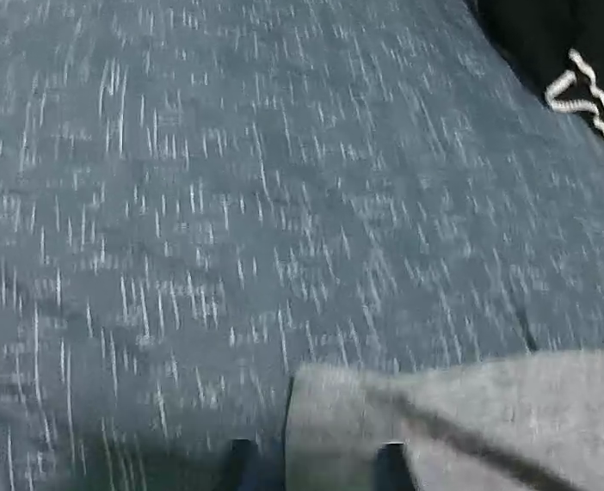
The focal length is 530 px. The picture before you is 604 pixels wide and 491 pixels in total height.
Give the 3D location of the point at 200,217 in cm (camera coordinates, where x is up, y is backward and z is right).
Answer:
(1.0, -18.0, -3.5)

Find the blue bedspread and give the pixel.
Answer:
(54, 158)

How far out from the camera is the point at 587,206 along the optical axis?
0.866 feet

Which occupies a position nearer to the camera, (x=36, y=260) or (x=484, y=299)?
(x=36, y=260)

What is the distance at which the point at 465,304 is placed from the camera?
197mm

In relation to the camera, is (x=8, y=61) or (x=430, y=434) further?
(x=8, y=61)

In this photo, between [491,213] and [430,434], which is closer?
[430,434]

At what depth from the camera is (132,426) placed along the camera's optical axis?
0.448ft

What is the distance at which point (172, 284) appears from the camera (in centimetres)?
16.4

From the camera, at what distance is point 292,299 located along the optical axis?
174 mm

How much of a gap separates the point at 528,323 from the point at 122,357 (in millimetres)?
156

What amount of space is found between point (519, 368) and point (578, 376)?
1.16 inches

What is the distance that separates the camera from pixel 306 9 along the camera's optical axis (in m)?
0.28

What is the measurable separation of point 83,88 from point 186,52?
0.168 feet

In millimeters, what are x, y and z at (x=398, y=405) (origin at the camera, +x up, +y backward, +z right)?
(-48, -155, 30)

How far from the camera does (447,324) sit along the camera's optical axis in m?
0.19

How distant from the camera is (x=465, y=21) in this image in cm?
33.7

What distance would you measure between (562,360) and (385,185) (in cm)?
10.0
